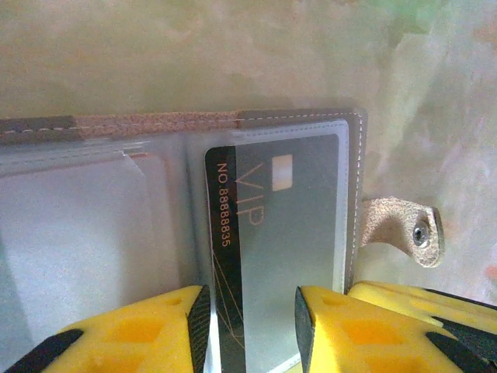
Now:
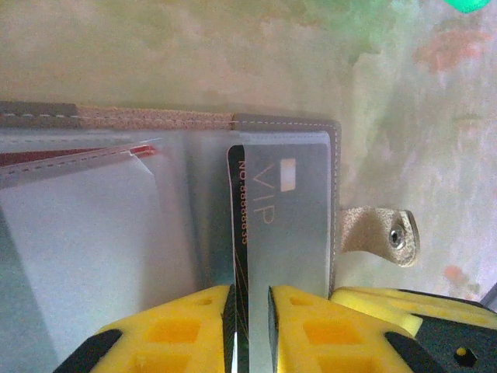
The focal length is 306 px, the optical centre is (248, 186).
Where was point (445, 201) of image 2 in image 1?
[491, 198]
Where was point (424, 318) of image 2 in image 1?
[445, 322]
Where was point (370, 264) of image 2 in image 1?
[395, 258]
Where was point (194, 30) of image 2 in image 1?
[220, 10]
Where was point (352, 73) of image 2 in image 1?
[392, 55]
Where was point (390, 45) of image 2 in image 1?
[441, 23]
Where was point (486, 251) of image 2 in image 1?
out of view
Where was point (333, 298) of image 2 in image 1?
[351, 294]
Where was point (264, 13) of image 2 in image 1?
out of view
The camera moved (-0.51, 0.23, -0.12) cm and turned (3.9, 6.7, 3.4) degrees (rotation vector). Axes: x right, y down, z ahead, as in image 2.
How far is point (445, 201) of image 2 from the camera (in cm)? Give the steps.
Same point in image 1: (491, 198)
Lens distortion: small
Without the rotation = (491, 198) rotated by (-3.9, -6.7, -3.4) degrees = (439, 205)
Disparity in x = 439 - 445 = -6 px, too small to triangulate
Depth by eye: about 23.2 cm
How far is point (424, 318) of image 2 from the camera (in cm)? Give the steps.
Same point in image 1: (445, 322)
Lens distortion: small
Without the rotation = (445, 322) rotated by (-3.9, -6.7, -3.4) degrees = (411, 327)
Disparity in x = 411 - 424 = -13 px
Pixels from centre = 411 - 248 = 163 px
Depth = (focal length * move right - pixels from centre * move ahead) / disparity = (306 * (-0.51) - 163 * (-0.12)) / (-13) = (-156.06 - (-19.56)) / (-13) = -136.5 / (-13) = 10.5 cm
